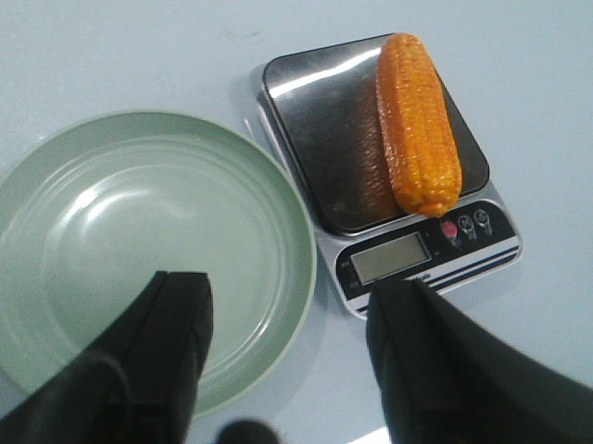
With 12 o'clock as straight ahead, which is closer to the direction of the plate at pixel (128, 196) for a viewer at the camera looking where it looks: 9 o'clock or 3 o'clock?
9 o'clock
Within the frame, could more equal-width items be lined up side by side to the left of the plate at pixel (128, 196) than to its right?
no
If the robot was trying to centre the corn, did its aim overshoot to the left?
yes
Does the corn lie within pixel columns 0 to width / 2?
no
